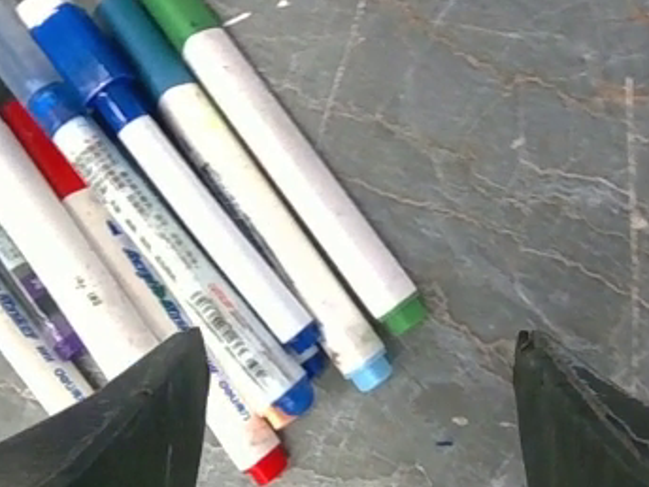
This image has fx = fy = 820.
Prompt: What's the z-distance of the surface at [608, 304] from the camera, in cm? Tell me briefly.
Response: I'd say 20.4 cm.

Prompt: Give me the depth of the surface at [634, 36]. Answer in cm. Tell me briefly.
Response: Approximately 19.9 cm.

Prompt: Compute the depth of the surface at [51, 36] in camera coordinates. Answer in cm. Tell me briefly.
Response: Roughly 20.4 cm from the viewpoint.

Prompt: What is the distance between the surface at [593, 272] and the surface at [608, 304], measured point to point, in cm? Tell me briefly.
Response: Close to 0.9 cm.

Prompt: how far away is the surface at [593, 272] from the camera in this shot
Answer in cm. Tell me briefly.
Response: Its depth is about 20.4 cm.

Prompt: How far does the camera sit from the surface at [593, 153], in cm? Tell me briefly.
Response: Looks like 20.3 cm.

